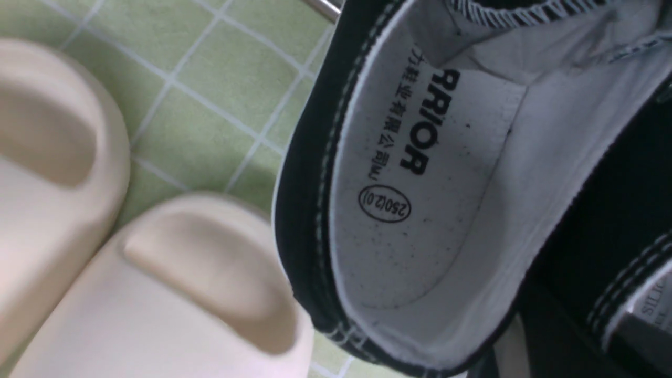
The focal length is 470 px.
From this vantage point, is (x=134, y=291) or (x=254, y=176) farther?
(x=254, y=176)

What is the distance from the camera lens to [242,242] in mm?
212

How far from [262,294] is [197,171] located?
0.067 meters

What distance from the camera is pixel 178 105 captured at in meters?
0.231

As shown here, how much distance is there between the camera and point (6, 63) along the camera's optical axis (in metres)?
0.193

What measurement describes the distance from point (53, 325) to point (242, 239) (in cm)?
7.7

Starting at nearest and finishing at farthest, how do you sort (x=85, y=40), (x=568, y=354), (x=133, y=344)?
(x=568, y=354) → (x=133, y=344) → (x=85, y=40)

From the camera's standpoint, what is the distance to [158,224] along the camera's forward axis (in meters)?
0.201

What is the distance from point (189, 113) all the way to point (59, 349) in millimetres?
116

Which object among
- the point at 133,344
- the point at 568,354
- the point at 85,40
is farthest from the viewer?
the point at 85,40

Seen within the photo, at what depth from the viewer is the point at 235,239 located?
0.211 metres

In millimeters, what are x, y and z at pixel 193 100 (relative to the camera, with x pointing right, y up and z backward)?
(-69, 45, -232)

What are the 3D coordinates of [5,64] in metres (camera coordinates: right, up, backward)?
(-0.134, 0.052, -0.193)

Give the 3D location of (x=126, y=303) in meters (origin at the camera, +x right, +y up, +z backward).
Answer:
(-0.076, -0.040, -0.174)

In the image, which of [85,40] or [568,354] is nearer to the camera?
[568,354]

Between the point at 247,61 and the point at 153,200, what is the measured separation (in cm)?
8.2

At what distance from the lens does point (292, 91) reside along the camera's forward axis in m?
0.242

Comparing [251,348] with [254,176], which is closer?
[251,348]

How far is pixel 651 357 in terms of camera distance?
7.8 centimetres

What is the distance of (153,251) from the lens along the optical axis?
0.197 meters

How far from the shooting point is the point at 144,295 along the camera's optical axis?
177mm

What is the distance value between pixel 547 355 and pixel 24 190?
17.9 cm

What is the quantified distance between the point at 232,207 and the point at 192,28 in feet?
0.315
